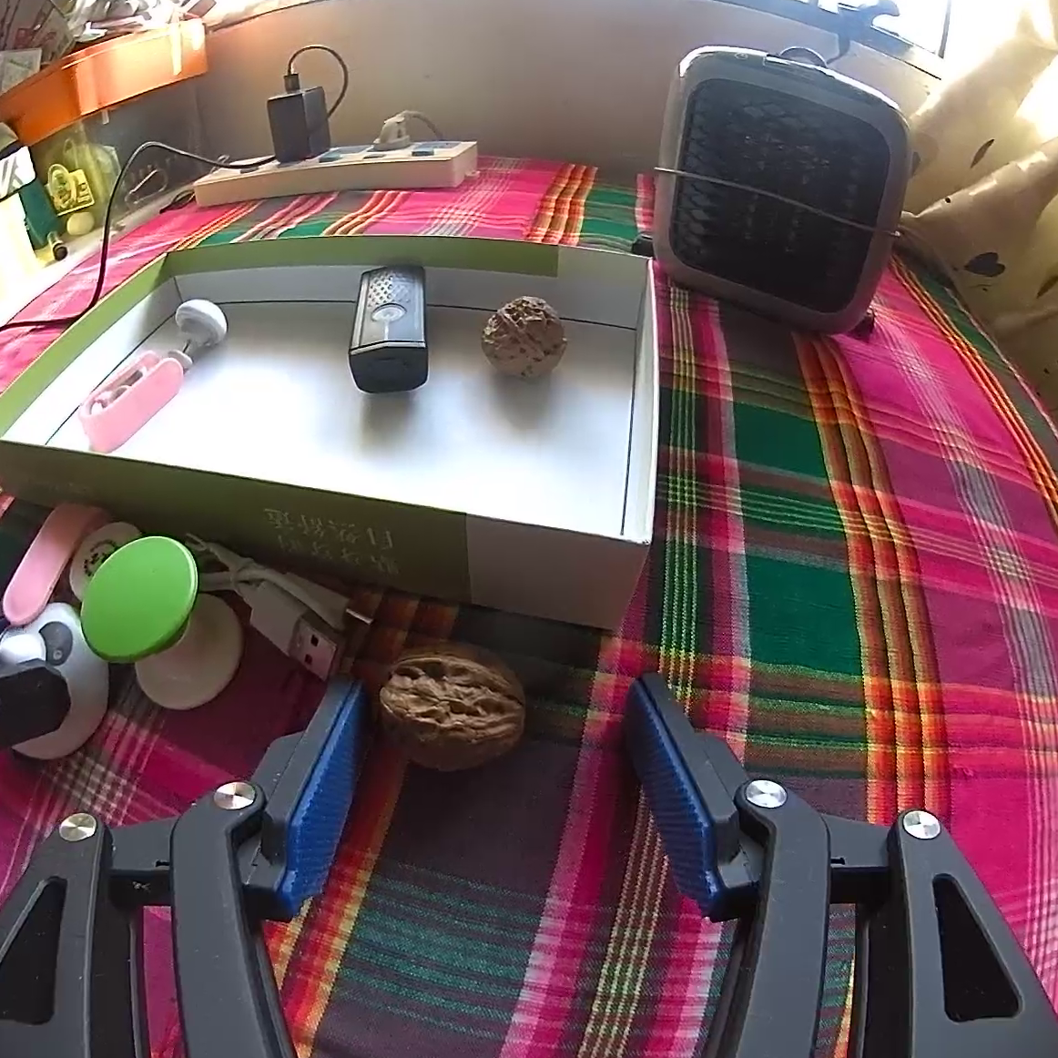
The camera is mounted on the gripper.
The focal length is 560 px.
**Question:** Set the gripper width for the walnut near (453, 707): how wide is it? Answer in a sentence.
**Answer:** My estimate is 1.1 in.

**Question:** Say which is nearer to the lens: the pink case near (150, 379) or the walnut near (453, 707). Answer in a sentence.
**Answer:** It looks like the walnut is nearer.

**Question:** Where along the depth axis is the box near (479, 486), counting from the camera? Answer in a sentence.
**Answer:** I'd say 6.5 in.

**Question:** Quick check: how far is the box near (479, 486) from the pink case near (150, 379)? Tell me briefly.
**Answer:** approx 5.5 in

